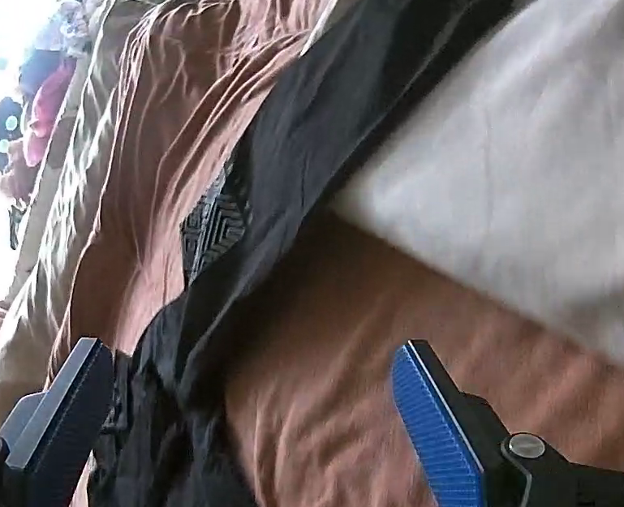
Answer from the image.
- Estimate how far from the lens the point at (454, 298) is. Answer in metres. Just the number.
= 0.194
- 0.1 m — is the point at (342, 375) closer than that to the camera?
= No
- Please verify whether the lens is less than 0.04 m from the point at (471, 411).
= No
